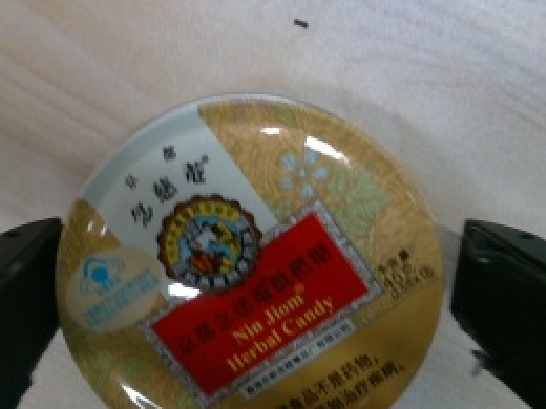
real distance the candy tin located at column 250, row 277 to the spot at column 158, row 378: 26mm
depth to the candy tin located at column 250, row 277: 82mm
the spot at column 427, row 183 depth estimate: 106mm
measured depth of the spot at column 158, row 378: 84mm
the spot at column 355, row 389 depth: 87mm
